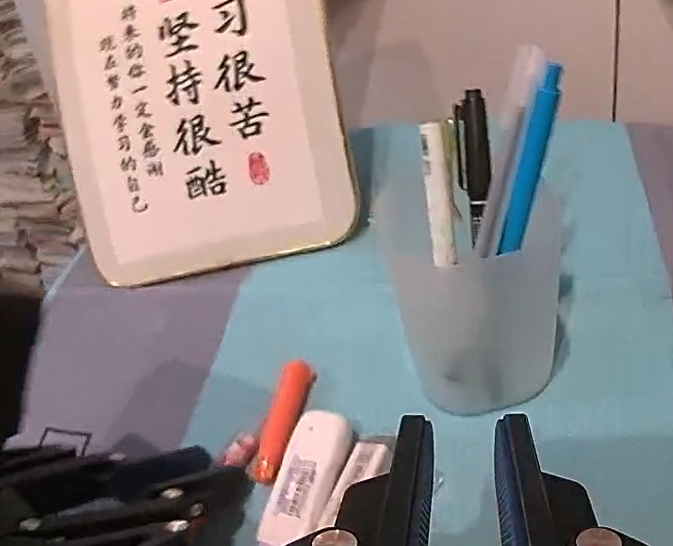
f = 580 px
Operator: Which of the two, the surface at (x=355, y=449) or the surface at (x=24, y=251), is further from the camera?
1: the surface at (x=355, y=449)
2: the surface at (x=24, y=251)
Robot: 2
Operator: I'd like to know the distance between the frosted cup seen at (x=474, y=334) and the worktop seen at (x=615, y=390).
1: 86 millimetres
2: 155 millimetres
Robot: 1
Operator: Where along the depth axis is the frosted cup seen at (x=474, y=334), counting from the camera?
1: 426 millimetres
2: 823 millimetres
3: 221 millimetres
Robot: 3
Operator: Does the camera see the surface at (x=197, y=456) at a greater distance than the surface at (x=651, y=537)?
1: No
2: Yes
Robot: 2
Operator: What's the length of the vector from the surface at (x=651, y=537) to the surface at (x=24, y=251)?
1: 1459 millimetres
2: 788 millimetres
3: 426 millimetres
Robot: 1
